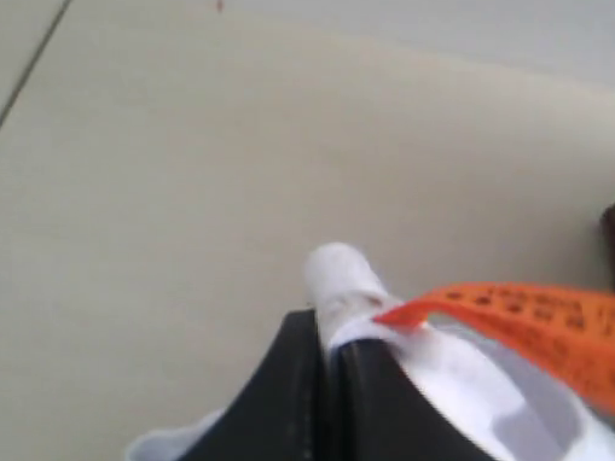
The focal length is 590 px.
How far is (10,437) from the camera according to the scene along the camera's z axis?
1.191 ft

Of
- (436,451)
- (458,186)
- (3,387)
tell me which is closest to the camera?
(436,451)

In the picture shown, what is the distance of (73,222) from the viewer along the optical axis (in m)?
0.424

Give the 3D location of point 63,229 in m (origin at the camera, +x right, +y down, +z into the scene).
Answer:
(-0.170, -0.001, 0.421)

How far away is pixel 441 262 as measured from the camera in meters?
0.432

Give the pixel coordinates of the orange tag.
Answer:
(563, 333)

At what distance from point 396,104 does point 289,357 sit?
0.422 meters

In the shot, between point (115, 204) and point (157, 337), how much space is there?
0.343 feet

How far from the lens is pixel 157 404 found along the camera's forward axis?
37.6cm

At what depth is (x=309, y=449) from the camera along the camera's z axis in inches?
3.00

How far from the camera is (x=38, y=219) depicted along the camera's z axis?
42.3 cm

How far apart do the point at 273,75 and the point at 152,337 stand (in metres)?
0.234

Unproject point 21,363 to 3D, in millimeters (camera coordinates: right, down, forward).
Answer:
(-177, 82, 381)

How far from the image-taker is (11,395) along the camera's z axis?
0.373 meters

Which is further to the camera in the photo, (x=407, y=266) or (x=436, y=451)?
(x=407, y=266)

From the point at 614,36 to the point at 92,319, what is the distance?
43.5 cm

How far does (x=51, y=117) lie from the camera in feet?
1.507

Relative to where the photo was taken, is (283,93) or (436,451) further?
(283,93)
